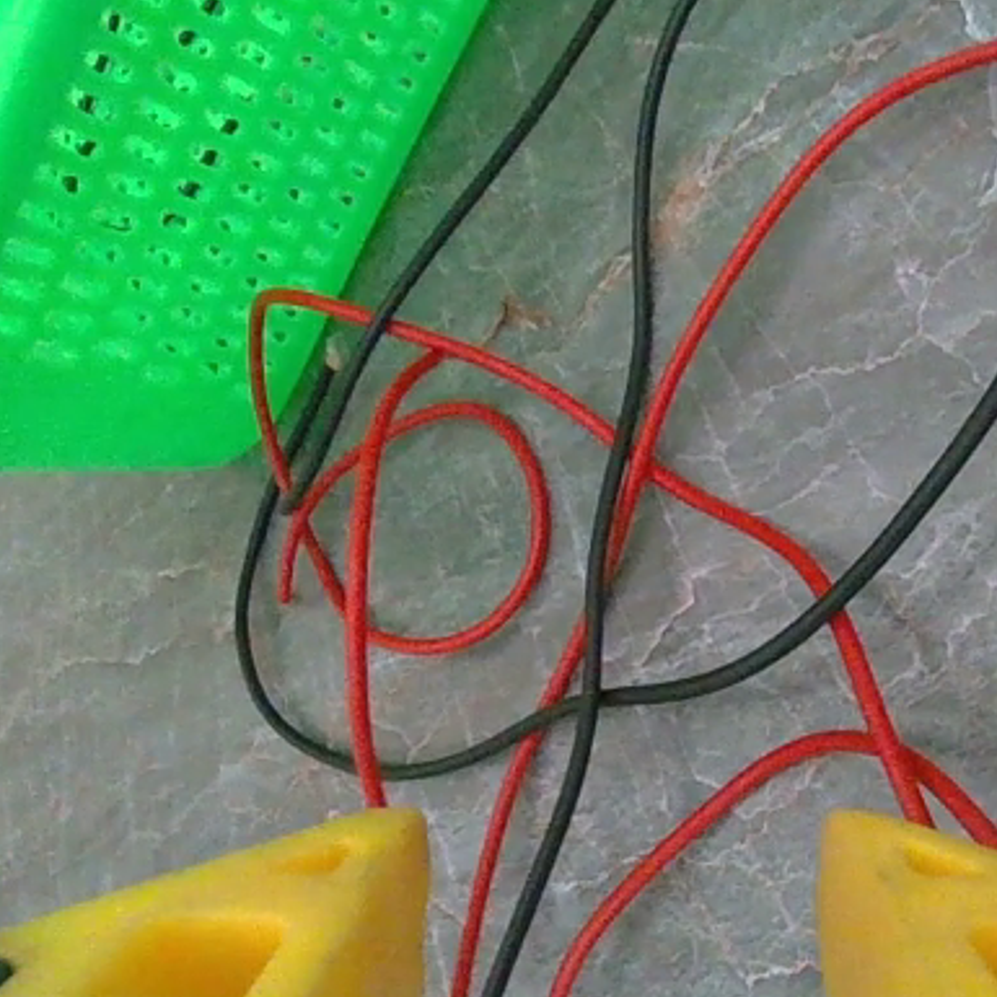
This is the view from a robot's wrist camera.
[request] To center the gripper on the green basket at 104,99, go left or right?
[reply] Left
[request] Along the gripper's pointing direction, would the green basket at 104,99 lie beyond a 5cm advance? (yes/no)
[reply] Yes
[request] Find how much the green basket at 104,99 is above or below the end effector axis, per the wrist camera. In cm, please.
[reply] Up: 5.6cm
